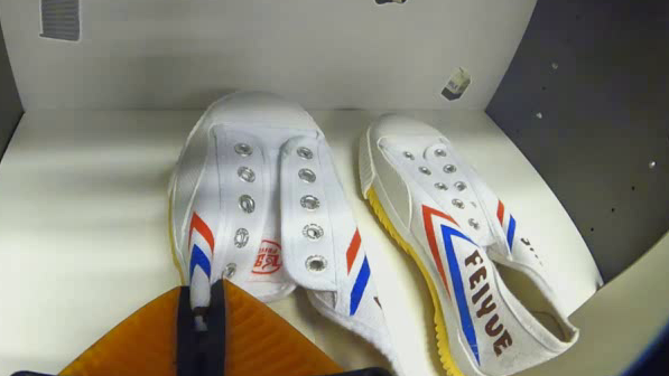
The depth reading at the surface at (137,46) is 8.3 inches.
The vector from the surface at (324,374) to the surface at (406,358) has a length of 5.1 inches.
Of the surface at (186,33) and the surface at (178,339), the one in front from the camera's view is the surface at (178,339).
